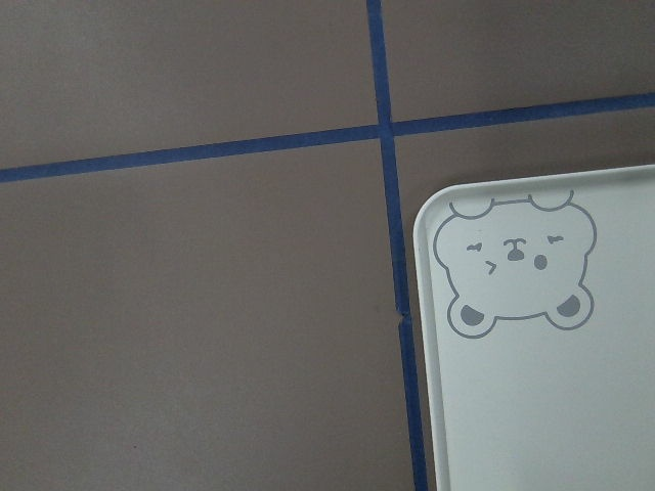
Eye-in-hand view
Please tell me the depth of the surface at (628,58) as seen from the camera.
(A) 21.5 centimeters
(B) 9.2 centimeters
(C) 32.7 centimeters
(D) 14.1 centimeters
C
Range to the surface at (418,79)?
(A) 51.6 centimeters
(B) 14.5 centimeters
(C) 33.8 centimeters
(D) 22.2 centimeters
C
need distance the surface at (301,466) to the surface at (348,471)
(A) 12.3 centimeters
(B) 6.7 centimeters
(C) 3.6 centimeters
C
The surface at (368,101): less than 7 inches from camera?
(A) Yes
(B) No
B
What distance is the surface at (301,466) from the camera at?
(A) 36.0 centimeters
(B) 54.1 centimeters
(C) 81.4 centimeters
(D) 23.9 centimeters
A
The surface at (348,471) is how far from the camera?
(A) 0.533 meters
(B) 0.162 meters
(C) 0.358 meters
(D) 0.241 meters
C
